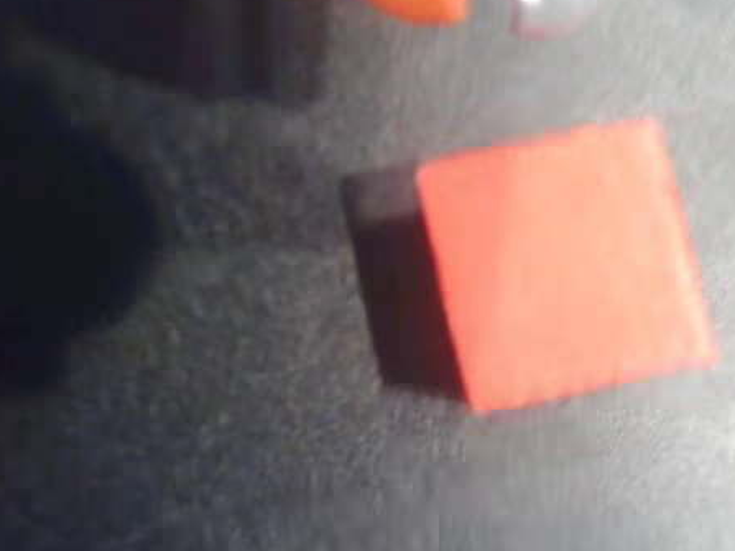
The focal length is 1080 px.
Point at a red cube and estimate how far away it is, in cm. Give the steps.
Pixel: (569, 275)
Edges: (539, 140), (593, 389)
Size in pixels = √((593 − 539)² + (389 − 140)²) = 255 px
Real size ≈ 2.8 cm
Distance from the camera = focal length × real size / size in pixels = 1080 × 2.8 / 255 = 11.9 cm
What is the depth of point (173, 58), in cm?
15.0
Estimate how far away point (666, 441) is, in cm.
14.3
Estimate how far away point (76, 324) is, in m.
0.144
